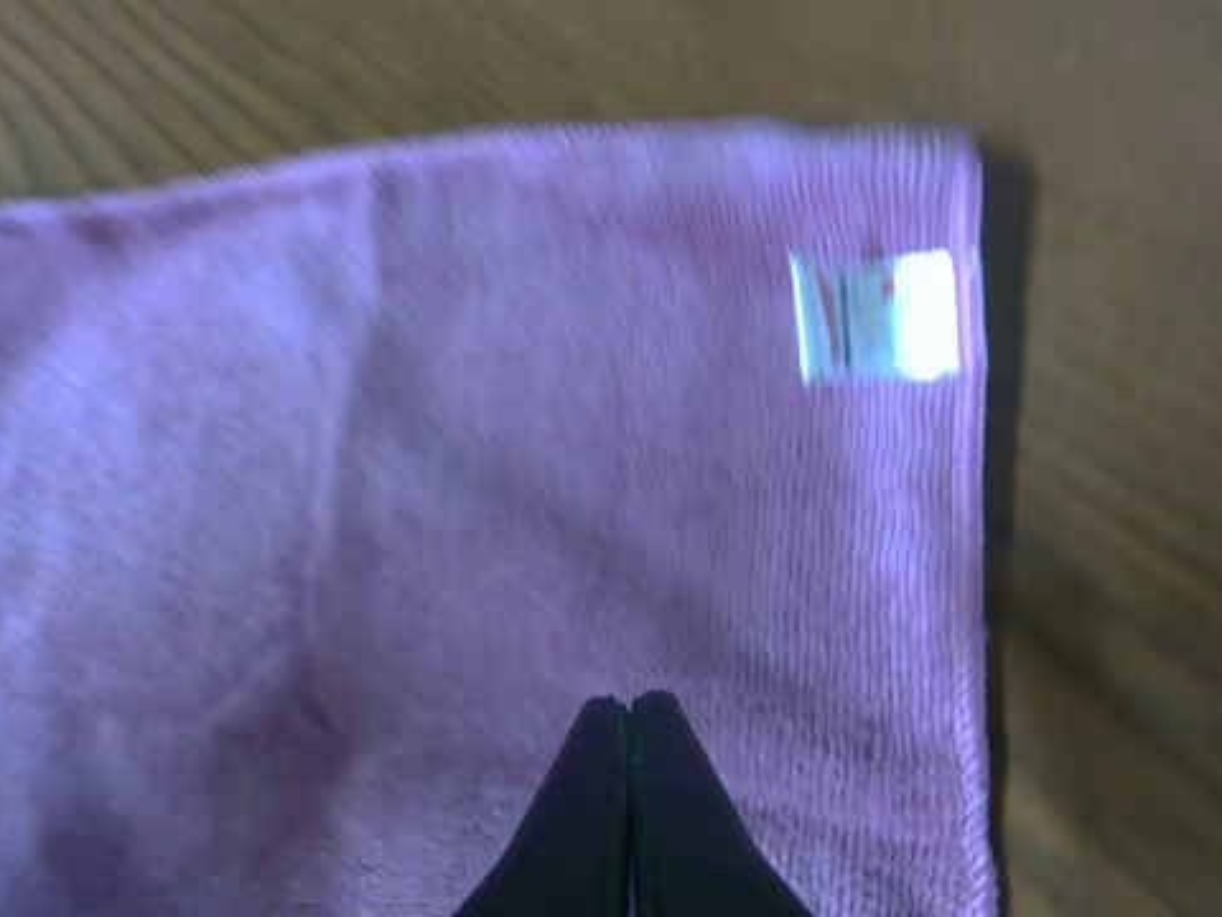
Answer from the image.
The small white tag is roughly one inch across.
